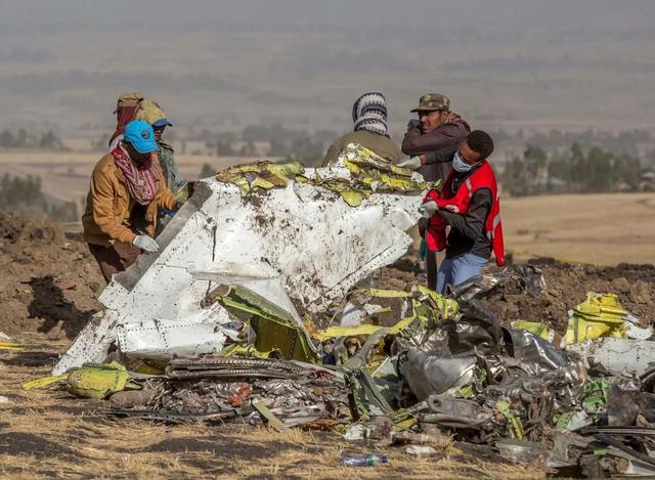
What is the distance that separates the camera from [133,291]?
1923 centimetres

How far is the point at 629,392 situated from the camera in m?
17.4

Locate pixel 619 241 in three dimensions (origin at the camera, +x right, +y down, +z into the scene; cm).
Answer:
(559, 2, 5456)

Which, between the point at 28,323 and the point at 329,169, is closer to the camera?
the point at 329,169

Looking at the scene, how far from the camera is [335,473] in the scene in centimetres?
1462

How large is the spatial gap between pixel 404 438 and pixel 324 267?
193 inches

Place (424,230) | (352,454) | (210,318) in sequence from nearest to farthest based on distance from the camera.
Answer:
(352,454) → (210,318) → (424,230)

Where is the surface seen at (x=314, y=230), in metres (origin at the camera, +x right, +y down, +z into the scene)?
(-0.09, -0.07, 20.42)

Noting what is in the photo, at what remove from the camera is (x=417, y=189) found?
828 inches

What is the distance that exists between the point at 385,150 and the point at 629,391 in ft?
18.8

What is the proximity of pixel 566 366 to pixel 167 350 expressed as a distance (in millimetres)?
2766

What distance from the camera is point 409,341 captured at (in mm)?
17687

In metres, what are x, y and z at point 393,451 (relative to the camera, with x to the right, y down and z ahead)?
(0.36, 1.15, 15.53)

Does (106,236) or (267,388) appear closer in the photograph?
(267,388)

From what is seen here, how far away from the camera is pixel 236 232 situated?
19.8 m

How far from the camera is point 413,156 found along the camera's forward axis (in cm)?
2311

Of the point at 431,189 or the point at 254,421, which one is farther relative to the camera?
the point at 431,189

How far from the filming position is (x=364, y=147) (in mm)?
21578

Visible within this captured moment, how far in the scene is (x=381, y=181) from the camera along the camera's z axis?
21.0m

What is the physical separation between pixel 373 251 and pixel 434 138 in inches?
84.8

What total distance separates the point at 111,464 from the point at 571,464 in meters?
2.46

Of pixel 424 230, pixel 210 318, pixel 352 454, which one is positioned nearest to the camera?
pixel 352 454

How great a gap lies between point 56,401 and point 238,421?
176 centimetres
